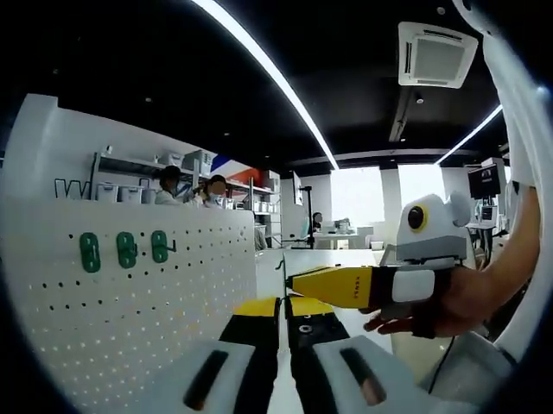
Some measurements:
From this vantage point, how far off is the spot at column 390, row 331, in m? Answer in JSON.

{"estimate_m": 0.134}

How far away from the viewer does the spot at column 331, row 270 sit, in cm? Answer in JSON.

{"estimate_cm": 10.6}

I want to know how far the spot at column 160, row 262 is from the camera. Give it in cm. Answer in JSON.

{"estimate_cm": 20.3}

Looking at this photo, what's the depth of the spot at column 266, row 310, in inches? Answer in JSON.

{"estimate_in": 3.3}

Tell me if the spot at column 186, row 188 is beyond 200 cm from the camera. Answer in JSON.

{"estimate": true}

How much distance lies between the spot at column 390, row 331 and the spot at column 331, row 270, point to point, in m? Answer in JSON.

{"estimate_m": 0.127}

